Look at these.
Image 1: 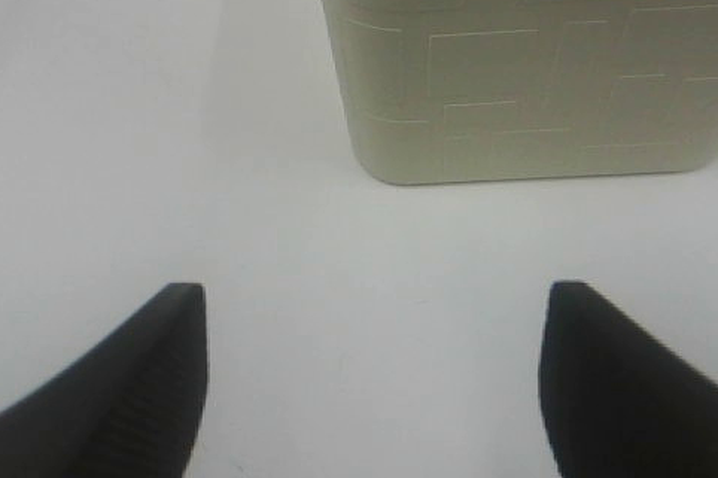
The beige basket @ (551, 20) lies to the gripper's right.
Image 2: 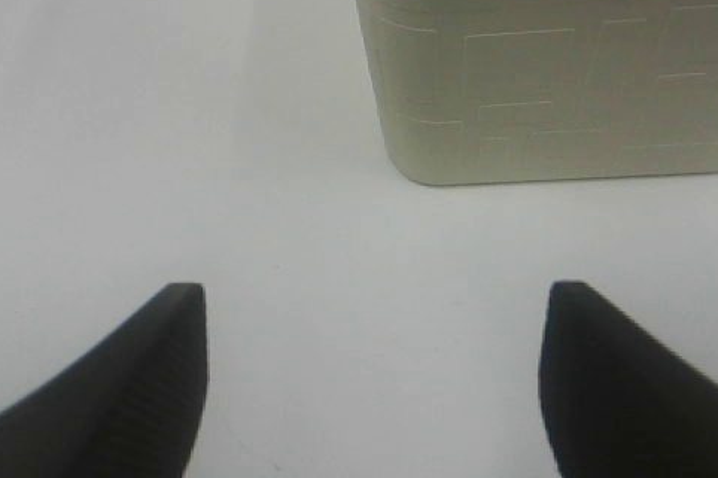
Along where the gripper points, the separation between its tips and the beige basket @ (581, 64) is eight inches.
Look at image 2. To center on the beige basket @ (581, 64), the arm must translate right.
